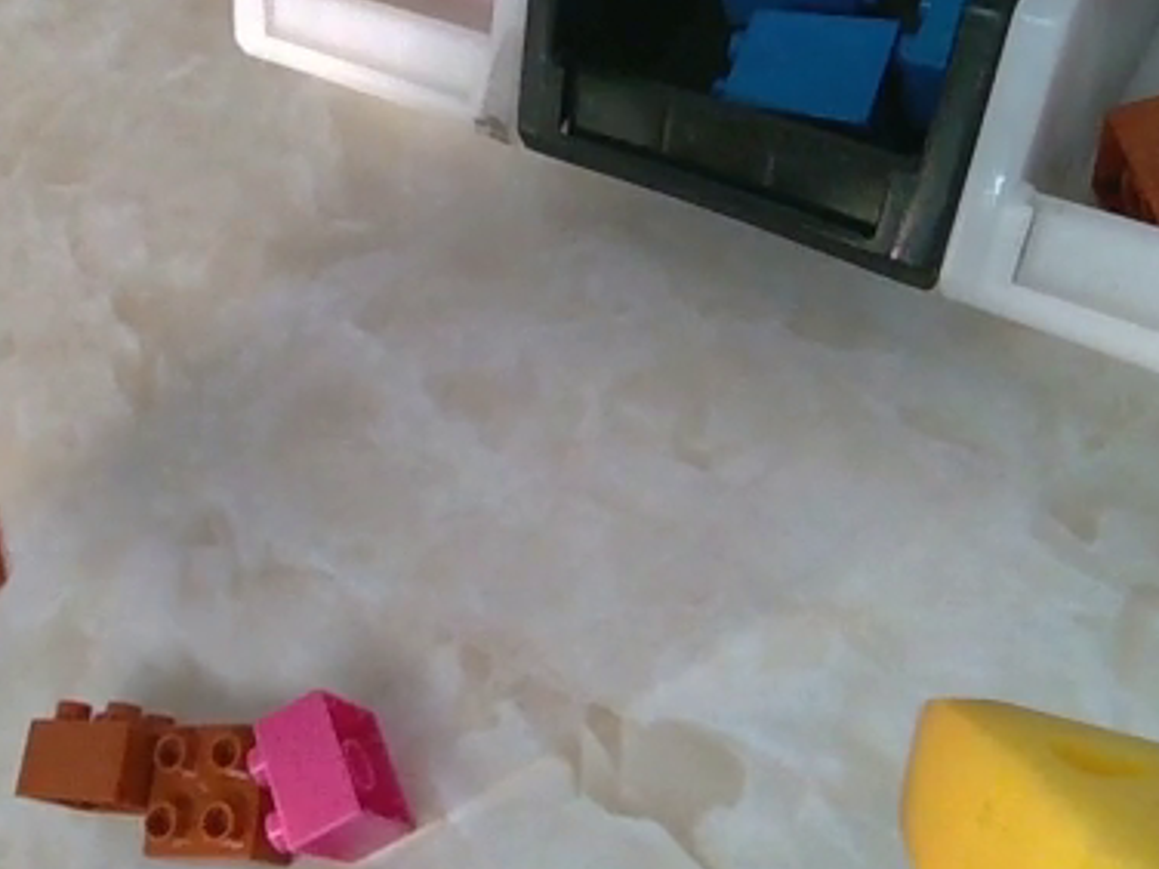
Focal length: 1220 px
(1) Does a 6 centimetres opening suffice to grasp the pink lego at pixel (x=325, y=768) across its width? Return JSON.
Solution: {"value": true}
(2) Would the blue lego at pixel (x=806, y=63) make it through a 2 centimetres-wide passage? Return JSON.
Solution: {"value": false}
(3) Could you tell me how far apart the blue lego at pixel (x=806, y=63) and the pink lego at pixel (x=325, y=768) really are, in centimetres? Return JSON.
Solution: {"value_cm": 21.1}
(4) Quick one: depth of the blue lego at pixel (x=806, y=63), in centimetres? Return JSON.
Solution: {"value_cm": 31.2}
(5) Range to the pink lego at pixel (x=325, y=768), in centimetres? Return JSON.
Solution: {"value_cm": 27.8}
